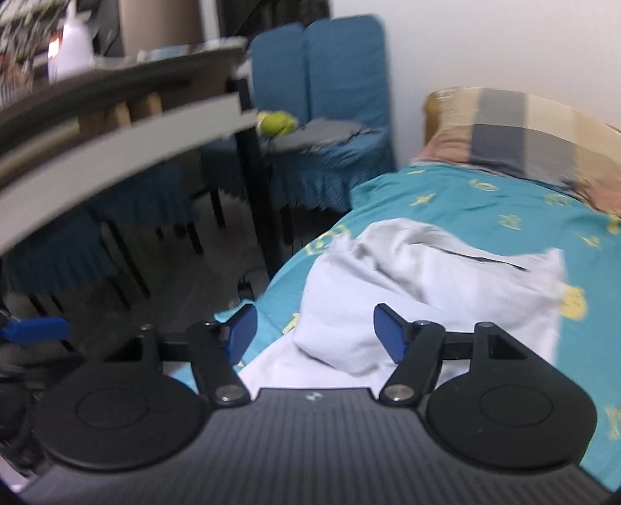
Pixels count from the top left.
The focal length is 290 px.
**Question:** is point (238, 144) behind point (181, 92) depth-wise
Answer yes or no.
**Answer:** yes

**Question:** Which of point (402, 453) and point (483, 64) is the camera farther from? Use a full sentence.
**Answer:** Between point (402, 453) and point (483, 64), the object deeper in the scene is point (483, 64).

**Question:** the depth at point (415, 67)? Measure in cm. Roughly is fine. Tell me briefly.
**Answer:** The camera is separated from point (415, 67) by 98 centimetres.

**Question:** what's the real distance point (238, 144) to point (483, 64)
Measure in cm. Roughly is fine. Use a full sentence.
**Answer:** In the real scene, point (238, 144) and point (483, 64) are separated by 94 centimetres, point to point.

**Question:** Along the viewing direction, how far away is point (270, 181)? Measure in cm. Roughly is fine. Tell me briefly.
**Answer:** The scene depth at point (270, 181) is 104 centimetres.

**Question:** distance from point (415, 67) to point (90, 328)? Measure in cm. Roughly is fine. Tell me briefly.
**Answer:** Between point (415, 67) and point (90, 328), the distance is 175 centimetres.

**Question:** Range to point (90, 328)? Measure in cm. Roughly is fine. Use a full sentence.
**Answer:** In this image, the depth of point (90, 328) is roughly 91 centimetres.

**Question:** how far away is point (181, 92) from point (402, 453)
Measure in cm. Roughly is fine. Use a full sentence.
**Answer:** The segment joining point (402, 453) and point (181, 92) has a length of 75 centimetres.

